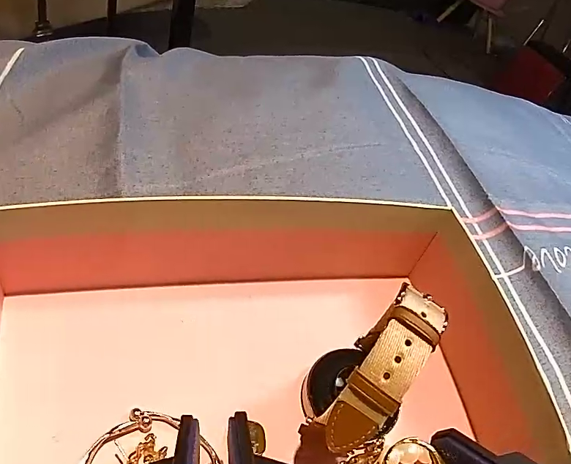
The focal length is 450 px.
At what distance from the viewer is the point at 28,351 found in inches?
5.72

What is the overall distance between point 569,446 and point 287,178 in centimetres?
19.0

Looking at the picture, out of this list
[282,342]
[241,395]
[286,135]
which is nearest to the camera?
[241,395]

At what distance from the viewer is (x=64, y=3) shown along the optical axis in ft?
3.011

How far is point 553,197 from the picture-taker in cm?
32.9

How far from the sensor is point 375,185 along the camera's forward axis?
0.268 metres

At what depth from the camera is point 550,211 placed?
30.9cm

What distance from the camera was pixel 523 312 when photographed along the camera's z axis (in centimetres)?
23.3

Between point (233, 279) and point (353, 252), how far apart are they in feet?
0.180

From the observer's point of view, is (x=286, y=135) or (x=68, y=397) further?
(x=286, y=135)

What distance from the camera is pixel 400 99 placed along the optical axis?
0.357 meters

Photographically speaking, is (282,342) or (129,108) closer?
(282,342)

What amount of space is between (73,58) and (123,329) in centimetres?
22.2

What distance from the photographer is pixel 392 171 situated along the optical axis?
0.931ft

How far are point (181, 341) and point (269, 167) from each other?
119 millimetres

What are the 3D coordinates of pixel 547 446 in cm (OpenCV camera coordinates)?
(10.1, 7.2, 13.2)

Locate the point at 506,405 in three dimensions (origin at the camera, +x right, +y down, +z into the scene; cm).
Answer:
(9.2, 6.4, 15.6)

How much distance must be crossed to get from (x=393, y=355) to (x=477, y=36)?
10.174 ft

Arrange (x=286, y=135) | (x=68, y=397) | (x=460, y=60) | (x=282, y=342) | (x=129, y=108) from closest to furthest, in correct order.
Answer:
1. (x=68, y=397)
2. (x=282, y=342)
3. (x=129, y=108)
4. (x=286, y=135)
5. (x=460, y=60)

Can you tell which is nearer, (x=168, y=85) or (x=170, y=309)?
(x=170, y=309)

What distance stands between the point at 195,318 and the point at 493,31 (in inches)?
122.07

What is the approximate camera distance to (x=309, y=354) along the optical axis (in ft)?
0.586

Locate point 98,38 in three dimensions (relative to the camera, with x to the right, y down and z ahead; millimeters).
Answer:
(-145, -167, 326)
